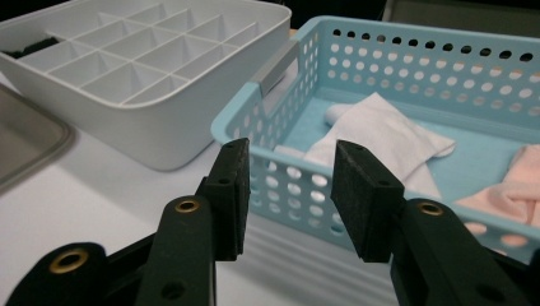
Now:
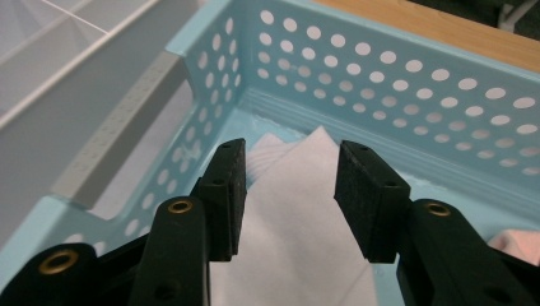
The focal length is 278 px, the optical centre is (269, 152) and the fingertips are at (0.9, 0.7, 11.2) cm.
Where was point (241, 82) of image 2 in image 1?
[317, 80]
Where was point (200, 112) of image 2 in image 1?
[300, 84]
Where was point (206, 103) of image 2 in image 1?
[303, 79]
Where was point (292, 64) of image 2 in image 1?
[351, 62]
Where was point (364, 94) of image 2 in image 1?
[402, 74]
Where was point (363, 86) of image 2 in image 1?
[400, 67]
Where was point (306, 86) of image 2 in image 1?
[361, 77]
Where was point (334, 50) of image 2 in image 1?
[379, 46]
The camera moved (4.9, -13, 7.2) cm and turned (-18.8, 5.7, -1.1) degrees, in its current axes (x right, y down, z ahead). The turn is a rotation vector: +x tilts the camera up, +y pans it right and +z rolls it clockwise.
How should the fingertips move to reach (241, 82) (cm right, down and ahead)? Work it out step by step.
Match in image 1: (317, 80)
Lens distortion: small
Corrected for the turn = (317, 80) rotated by (18.8, -5.7, 1.1) degrees = (296, -28)
Disparity in y = -28 - 82 = -110 px
Pixels from centre = -28 - 152 = -180 px
Depth = (focal length * move down - pixels from centre * move ahead) / disparity = (278 * (-13) - (-180) * 7.2) / (-110) = (-3614 - (-1296)) / (-110) = -2318 / (-110) = 21.1 cm
Right of the camera = (x - centre x) * depth / focal length = (241 - 269) * 21.1 / 278 = -2.1 cm
Down from the camera = (y - centre y) * depth / focal length = (82 - 152) * 21.1 / 278 = -5.3 cm
Offset = (right, down, depth) - fingertips = (-2.1, -5.3, 21.1) - (0.9, 0.7, 11.2) = (-3.0, -6.0, 9.9) cm
Between the fingers? no
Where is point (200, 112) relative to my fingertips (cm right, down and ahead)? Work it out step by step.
Match in image 1: (300, 84)
Lens distortion: small
Corrected for the turn = (300, 84) rotated by (18.8, -5.7, 1.1) degrees = (277, -24)
Disparity in y = -24 - 112 = -136 px
Pixels from centre = -24 - 152 = -176 px
Depth = (focal length * move down - pixels from centre * move ahead) / disparity = (278 * (-13) - (-176) * 7.2) / (-136) = (-3614 - (-1267.2)) / (-136) = -2346.8 / (-136) = 17.3 cm
Right of the camera = (x - centre x) * depth / focal length = (200 - 269) * 17.3 / 278 = -4.3 cm
Down from the camera = (y - centre y) * depth / focal length = (112 - 152) * 17.3 / 278 = -2.5 cm
Offset = (right, down, depth) - fingertips = (-4.3, -2.5, 17.3) - (0.9, 0.7, 11.2) = (-5.2, -3.2, 6.1) cm
Between the fingers? no
